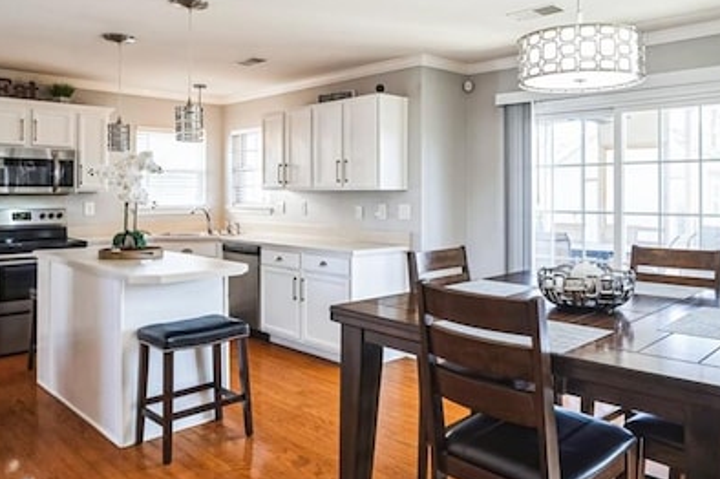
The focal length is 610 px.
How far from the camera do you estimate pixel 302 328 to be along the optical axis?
4.84m

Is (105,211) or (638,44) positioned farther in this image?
(105,211)

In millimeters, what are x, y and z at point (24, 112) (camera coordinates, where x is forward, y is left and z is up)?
(5226, 2715, 1050)

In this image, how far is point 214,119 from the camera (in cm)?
690

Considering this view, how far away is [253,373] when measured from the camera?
445 cm

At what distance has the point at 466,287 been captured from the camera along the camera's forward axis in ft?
8.28

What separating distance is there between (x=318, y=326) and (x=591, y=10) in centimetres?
290

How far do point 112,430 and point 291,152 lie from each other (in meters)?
2.85

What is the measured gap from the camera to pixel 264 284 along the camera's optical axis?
5.26m

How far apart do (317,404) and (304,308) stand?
114cm

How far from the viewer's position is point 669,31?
3643 millimetres

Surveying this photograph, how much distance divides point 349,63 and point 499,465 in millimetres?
3864

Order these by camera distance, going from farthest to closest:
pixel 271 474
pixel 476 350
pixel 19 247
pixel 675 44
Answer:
pixel 19 247
pixel 675 44
pixel 271 474
pixel 476 350

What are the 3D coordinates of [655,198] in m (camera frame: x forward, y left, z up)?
(3.82, -1.93, 0.27)

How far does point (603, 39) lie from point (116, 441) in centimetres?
296

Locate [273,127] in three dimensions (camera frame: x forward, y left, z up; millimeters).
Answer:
(5698, 786, 1046)

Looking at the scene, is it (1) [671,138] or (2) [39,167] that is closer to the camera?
(1) [671,138]

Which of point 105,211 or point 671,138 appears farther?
point 105,211

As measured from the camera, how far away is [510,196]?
15.1 ft

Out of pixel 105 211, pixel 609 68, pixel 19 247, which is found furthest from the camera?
pixel 105 211

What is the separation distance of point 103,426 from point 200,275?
98 cm

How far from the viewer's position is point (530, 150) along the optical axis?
4479 millimetres

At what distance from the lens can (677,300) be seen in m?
2.33
